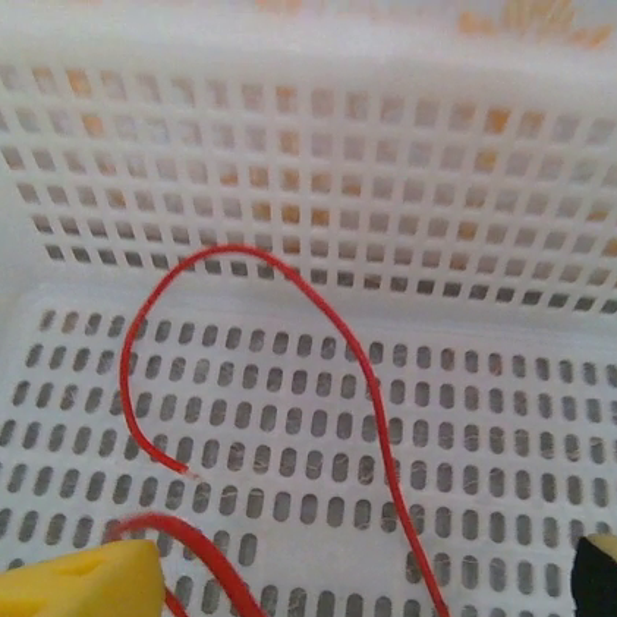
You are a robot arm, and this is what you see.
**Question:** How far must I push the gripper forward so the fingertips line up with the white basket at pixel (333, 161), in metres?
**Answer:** 0.127 metres

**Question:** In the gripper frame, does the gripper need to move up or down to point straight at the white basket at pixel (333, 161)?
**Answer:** up

